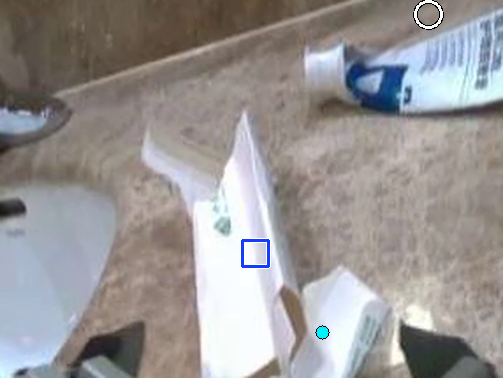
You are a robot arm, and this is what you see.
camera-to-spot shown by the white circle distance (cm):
44.2
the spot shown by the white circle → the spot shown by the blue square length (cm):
25.3
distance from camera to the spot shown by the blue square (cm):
26.8
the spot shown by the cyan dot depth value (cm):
23.0
